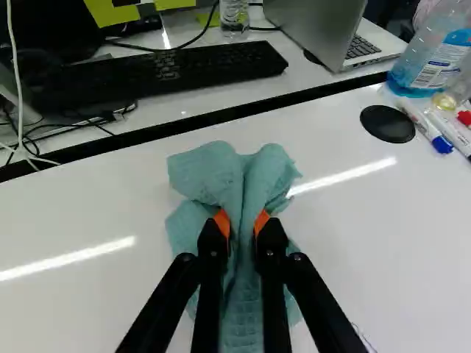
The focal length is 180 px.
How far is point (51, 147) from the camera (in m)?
0.27
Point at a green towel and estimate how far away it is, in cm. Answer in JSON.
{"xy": [209, 175], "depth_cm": 17.8}
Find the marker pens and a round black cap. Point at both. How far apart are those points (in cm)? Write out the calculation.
Marker pens: pixel (429, 133), depth ≈ 27.6 cm
Round black cap: pixel (388, 123), depth ≈ 29.6 cm
Gap in the image plane ≈ 5.7 cm
Depth gap = 29.6 - 27.6 = 2.0 cm
Straight-line distance = √(gap in the image plane² + depth gap²) = √(5.7² + 2.0²) = 6.0 cm
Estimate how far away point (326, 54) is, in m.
0.34
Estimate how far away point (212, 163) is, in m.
0.18
